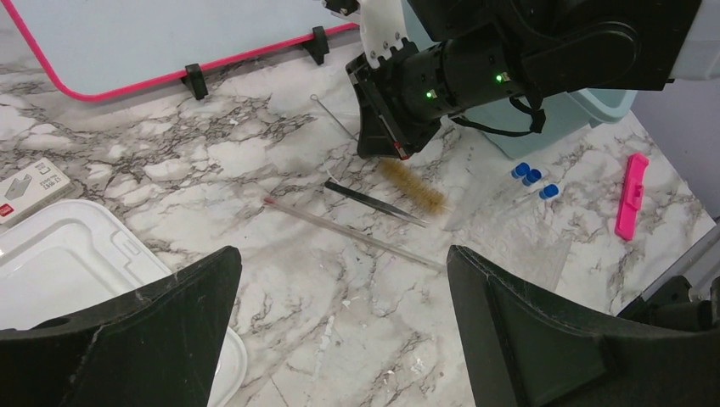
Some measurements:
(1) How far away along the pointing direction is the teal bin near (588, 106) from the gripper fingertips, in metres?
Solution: 0.226 metres or so.
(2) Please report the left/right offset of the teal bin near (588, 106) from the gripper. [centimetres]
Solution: Estimate: 23.2 centimetres to the right.
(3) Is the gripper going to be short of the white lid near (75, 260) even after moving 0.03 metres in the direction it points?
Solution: Yes.
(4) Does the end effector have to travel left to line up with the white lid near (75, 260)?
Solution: Yes.
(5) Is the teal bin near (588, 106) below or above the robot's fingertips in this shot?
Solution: The teal bin near (588, 106) appears above the robot's fingertips in the shot.
